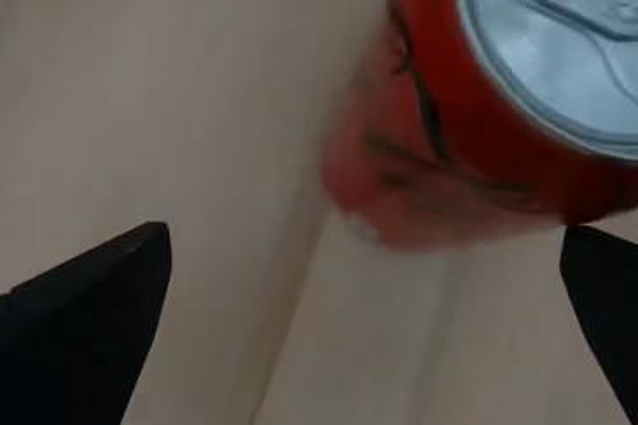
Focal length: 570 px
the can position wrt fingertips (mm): right 28; up 38; back 11
